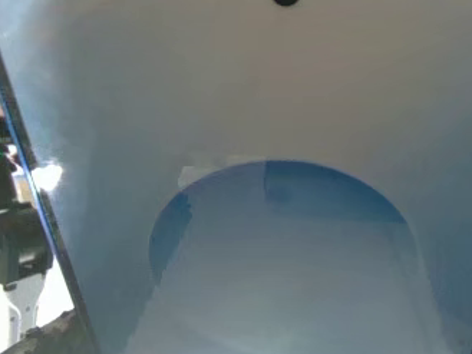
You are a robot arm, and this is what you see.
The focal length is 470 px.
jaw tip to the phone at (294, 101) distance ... 0.05 m.
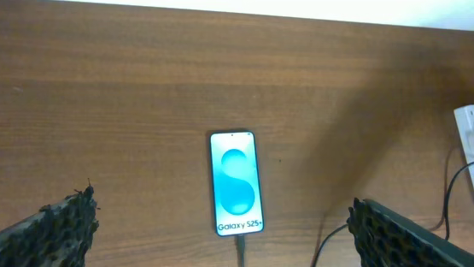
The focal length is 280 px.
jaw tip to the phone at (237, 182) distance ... 0.36 m.
